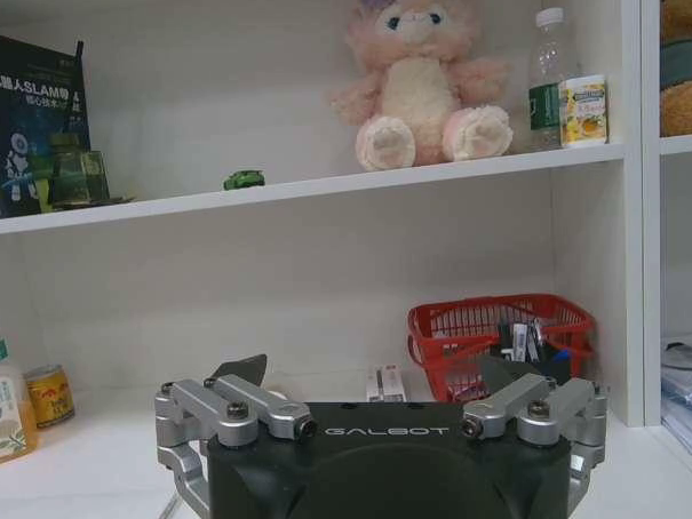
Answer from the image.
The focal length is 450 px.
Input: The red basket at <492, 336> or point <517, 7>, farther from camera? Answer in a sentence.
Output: Point <517, 7>, it's more distant.
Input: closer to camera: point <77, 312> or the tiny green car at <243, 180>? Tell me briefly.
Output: The tiny green car at <243, 180>, I think.
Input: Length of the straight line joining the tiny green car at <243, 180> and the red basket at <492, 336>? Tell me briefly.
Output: approx 388 mm
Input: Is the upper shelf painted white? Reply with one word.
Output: Yes
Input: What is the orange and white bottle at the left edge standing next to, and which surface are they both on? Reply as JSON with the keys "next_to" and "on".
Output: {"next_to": "a yellow can", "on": "the lower white shelf"}
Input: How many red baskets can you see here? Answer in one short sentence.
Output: There is one red basket.
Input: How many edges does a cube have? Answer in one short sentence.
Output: A cube has twelve edges.
